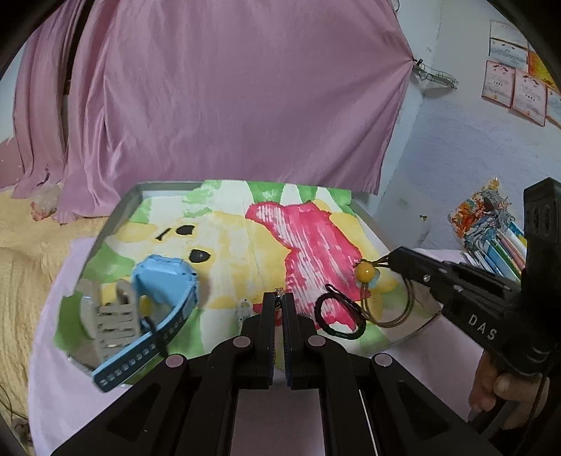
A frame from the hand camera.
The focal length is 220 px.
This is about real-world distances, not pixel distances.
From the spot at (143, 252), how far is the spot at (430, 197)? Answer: 1313 mm
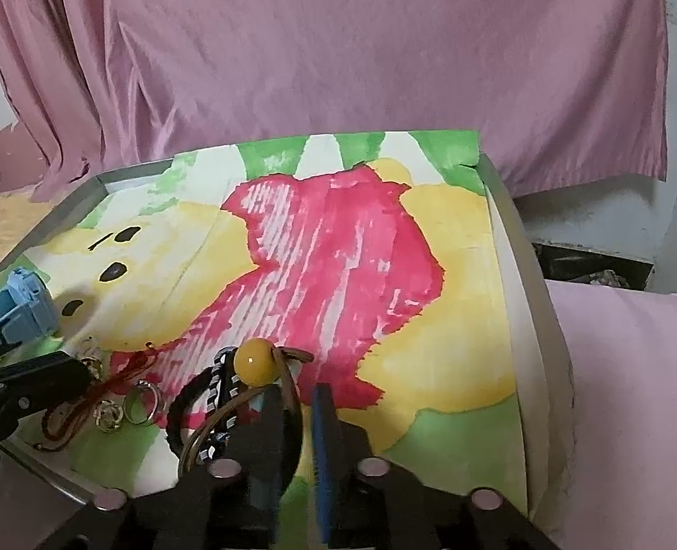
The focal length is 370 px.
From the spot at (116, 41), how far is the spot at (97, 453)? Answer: 995 mm
